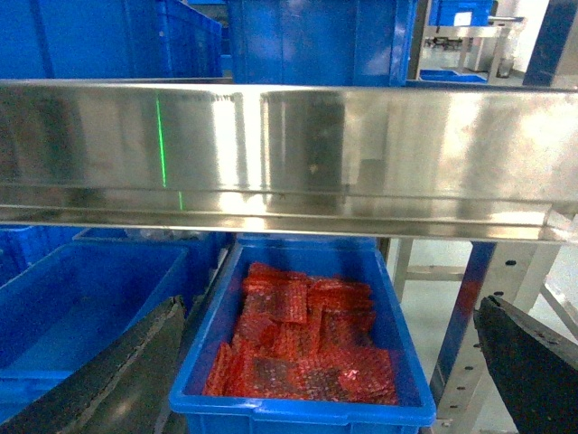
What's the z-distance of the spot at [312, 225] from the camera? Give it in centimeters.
29.3 cm.
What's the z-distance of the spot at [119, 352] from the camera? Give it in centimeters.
7.5 cm.
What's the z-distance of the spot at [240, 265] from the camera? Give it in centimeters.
84.3 cm.
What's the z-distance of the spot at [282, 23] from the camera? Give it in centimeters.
64.7 cm.
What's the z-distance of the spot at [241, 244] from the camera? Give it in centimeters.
89.2 cm.
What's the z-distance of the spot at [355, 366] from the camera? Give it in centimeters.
61.0 cm.
